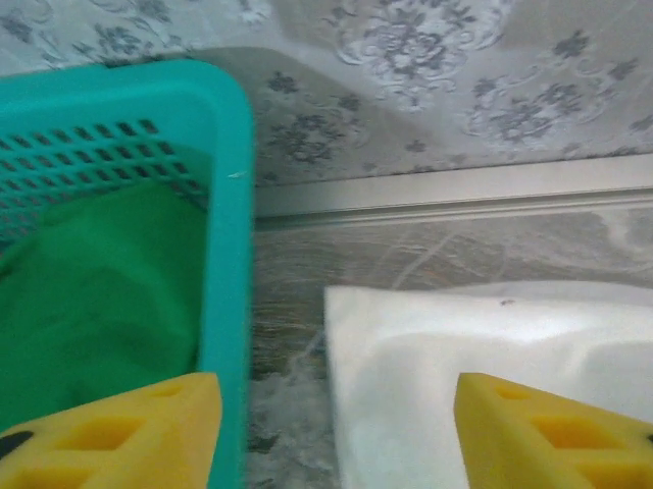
1. Would tapping the teal basket at (92, 129) from the left move it closer to the middle of the image?
yes
2. The teal basket at (92, 129) lands on which side, left or right, if the image is flipped top-to-bottom?
left
